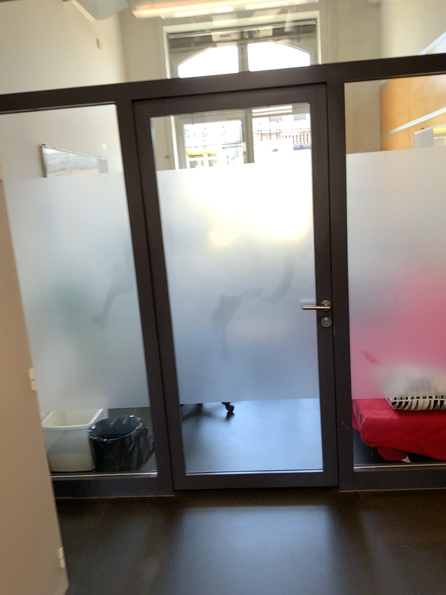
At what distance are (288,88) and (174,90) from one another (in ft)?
1.74

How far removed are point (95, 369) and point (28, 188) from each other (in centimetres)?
100

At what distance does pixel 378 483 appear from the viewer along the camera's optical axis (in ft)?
8.49

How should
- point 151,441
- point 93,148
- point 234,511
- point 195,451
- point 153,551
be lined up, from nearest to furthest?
point 153,551, point 234,511, point 151,441, point 195,451, point 93,148

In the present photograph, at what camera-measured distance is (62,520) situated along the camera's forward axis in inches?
98.8

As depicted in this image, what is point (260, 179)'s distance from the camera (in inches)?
95.4

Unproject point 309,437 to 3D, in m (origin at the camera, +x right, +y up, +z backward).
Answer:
(0.56, -0.93, -3.16)

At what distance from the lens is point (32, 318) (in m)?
2.61

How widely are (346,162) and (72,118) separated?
8.31 ft

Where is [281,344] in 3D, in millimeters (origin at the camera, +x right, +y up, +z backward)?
(308, -276, -2578)

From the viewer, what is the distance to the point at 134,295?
255 cm

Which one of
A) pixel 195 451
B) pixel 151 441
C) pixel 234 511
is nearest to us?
pixel 234 511

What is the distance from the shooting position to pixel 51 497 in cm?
199

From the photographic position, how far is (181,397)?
8.78 ft

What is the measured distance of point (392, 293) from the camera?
2457mm

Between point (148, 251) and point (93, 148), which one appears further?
point (93, 148)

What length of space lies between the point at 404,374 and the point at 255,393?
774 mm

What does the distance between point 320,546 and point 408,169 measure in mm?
1774

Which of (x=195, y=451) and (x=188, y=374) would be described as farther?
(x=195, y=451)

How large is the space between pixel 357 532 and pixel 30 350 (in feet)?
6.11

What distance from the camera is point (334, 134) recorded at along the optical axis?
90.8 inches

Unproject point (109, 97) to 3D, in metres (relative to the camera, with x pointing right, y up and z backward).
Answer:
(-0.53, 0.91, -2.32)

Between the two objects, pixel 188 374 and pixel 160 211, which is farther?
pixel 188 374
